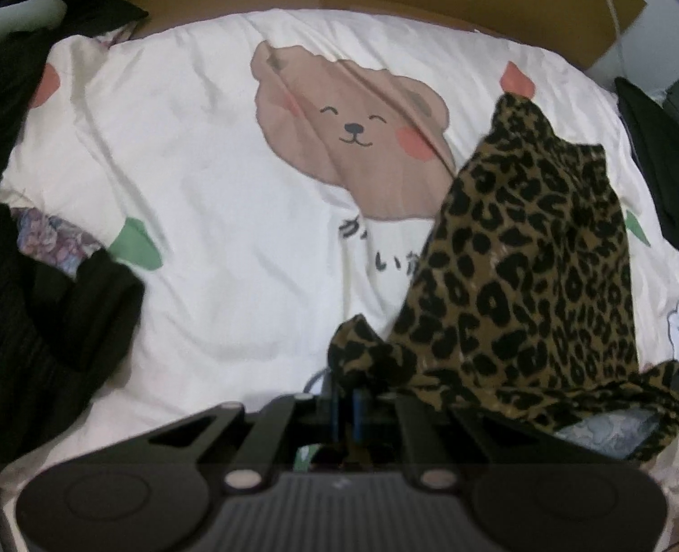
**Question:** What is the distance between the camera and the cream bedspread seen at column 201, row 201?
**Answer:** roughly 222 mm

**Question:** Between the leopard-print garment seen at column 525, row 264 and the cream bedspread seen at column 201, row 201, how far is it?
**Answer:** roughly 245 mm

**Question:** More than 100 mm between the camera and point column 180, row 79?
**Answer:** yep

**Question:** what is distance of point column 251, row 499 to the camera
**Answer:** roughly 49 mm

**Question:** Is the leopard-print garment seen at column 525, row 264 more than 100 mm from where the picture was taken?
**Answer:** yep

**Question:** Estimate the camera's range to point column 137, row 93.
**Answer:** roughly 242 mm

